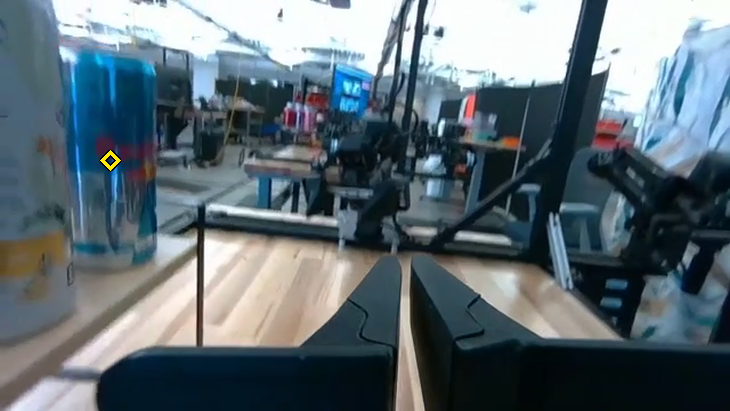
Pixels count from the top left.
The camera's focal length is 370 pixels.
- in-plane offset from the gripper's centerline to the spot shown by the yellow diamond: left by 16.8 centimetres, up by 0.6 centimetres
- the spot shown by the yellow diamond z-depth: 22.6 centimetres
